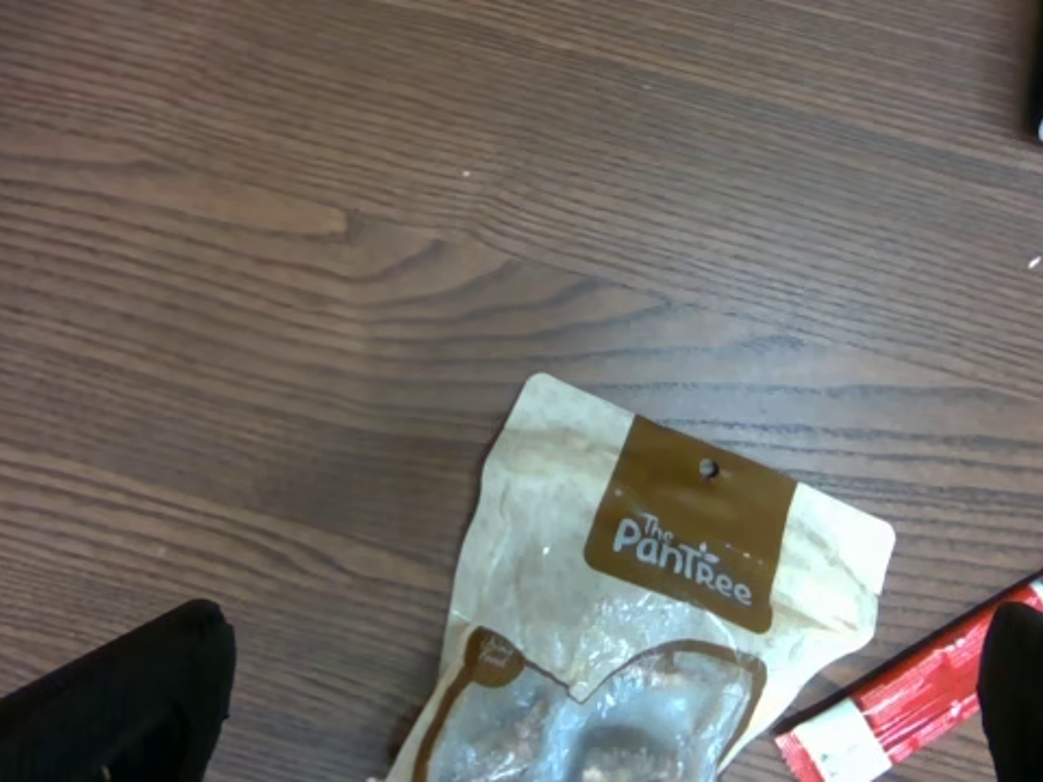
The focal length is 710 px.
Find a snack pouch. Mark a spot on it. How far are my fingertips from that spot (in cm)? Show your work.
Where the fingertips would meet: pixel (592, 643), depth ≈ 9.5 cm
Snack pouch: pixel (670, 576), depth ≈ 24.3 cm
Forward = object depth − fingertip depth = 24.3 − 9.5 = 14.8 cm
Right of the fingertips ≈ 2.5 cm
Down from the fingertips ≈ 2.9 cm
Total distance = √(forward² + right² + down²) = √(14.8² + 2.5² + 2.9²) = 15.3 cm
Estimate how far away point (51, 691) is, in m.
0.066
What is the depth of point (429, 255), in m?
0.282
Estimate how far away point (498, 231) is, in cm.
28.4
